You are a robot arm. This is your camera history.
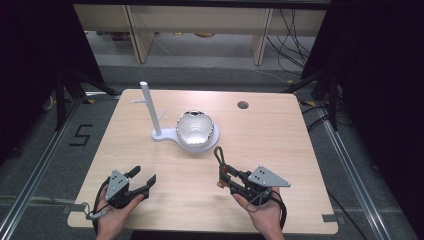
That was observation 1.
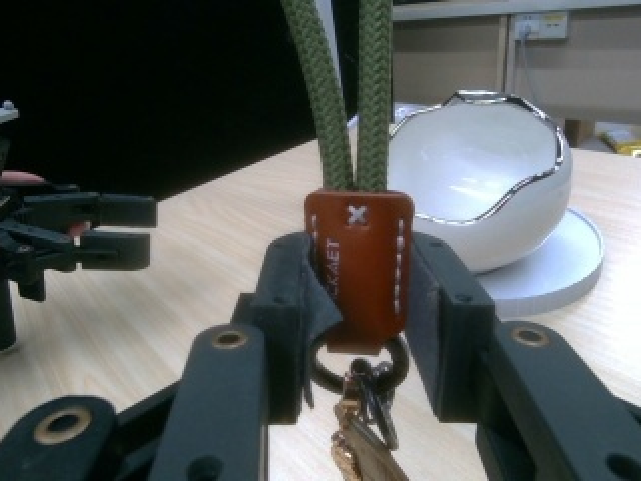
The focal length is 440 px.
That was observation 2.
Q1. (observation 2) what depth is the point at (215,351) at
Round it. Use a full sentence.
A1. In camera coordinates, the point at (215,351) has a depth of 0.07 m.

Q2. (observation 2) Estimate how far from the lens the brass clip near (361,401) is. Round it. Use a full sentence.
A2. Looking through the camera, the brass clip near (361,401) is about 0.09 m away.

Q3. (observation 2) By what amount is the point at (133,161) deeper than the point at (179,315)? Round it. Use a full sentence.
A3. The difference in camera distance, the point at (133,161) minus the point at (179,315), is 0.49 m.

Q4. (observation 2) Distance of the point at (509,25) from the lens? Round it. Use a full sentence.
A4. Measured from the camera, the point at (509,25) is 1.44 m away.

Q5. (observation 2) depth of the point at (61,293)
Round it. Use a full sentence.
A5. The camera is separated from the point at (61,293) by 0.37 m.

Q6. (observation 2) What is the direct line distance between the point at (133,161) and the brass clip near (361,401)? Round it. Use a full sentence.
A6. From the point at (133,161) to the brass clip near (361,401) it is 0.83 m.

